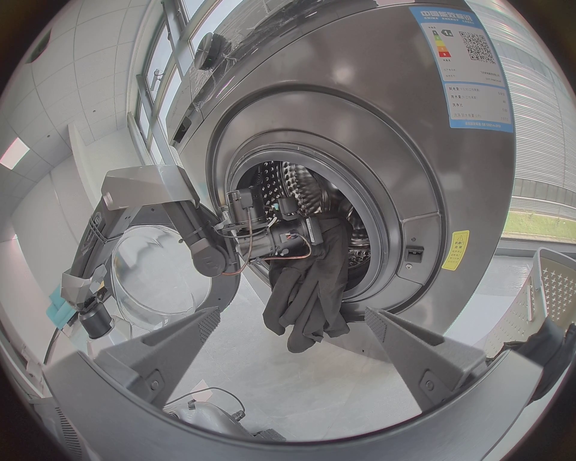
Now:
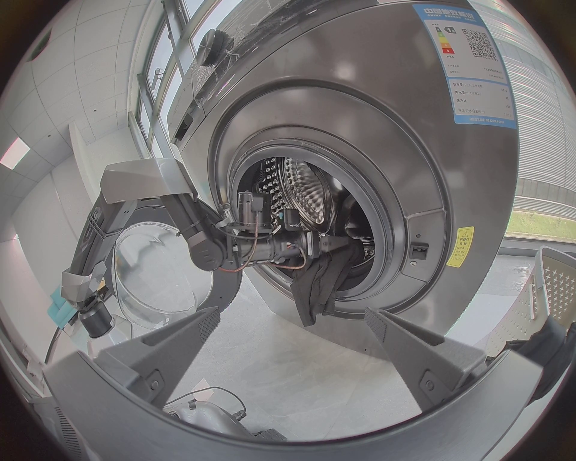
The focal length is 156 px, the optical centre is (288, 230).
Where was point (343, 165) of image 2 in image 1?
[339, 170]
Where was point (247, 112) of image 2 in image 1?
[245, 115]
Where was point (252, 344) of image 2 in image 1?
[250, 345]
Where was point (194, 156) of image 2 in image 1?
[192, 158]
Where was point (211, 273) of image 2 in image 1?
[211, 277]
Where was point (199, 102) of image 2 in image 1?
[197, 105]
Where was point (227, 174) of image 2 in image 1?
[225, 177]
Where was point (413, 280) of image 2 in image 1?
[409, 283]
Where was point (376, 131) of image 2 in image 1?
[371, 136]
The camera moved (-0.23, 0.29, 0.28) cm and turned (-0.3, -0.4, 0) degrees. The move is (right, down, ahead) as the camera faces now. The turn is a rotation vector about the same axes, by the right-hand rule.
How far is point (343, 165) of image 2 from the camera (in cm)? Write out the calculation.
In image 1: (339, 170)
Lens distortion: small
Without the rotation = (339, 170) rotated by (0.3, 0.4, 0) degrees = (340, 169)
Parallax in y = 169 − 165 = 4 px, too small to triangulate
Estimated depth ≈ 15.4 cm
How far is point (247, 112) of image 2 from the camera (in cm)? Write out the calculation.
In image 1: (245, 115)
Lens distortion: too large to triangulate
Estimated depth ≈ 17.7 cm
